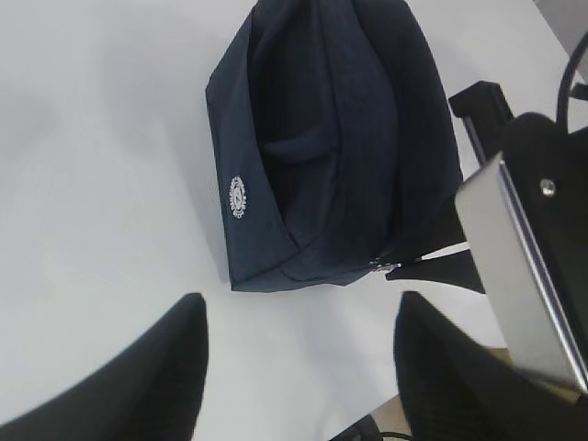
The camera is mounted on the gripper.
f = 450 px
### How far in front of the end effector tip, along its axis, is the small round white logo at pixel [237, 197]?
8.7 in

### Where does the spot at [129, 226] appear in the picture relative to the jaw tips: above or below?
above

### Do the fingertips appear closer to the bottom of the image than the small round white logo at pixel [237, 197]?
yes

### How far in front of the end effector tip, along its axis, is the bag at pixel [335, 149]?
5.7 in

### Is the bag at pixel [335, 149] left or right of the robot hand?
right

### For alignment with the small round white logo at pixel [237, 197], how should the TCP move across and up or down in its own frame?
left: 1.8 in, then down: 1.8 in

